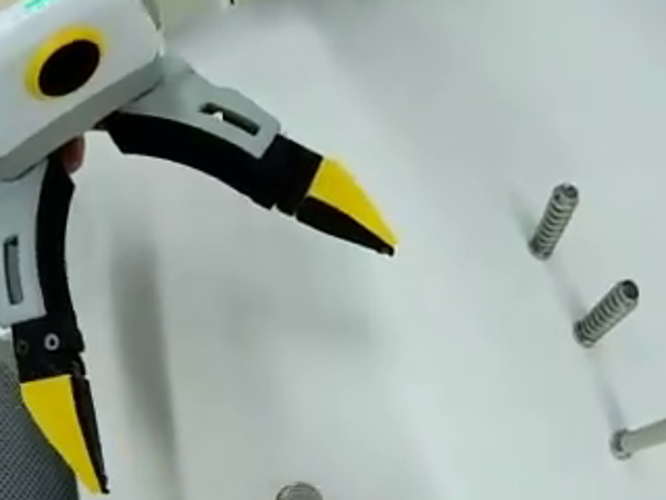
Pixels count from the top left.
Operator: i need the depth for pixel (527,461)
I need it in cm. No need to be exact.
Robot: around 19 cm
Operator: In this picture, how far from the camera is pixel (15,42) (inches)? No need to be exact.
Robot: around 4 in
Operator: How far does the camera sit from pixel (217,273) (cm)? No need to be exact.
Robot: around 27 cm
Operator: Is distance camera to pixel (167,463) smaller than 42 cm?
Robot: yes
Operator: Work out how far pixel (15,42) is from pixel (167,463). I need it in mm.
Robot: around 216 mm
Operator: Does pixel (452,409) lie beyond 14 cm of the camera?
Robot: yes
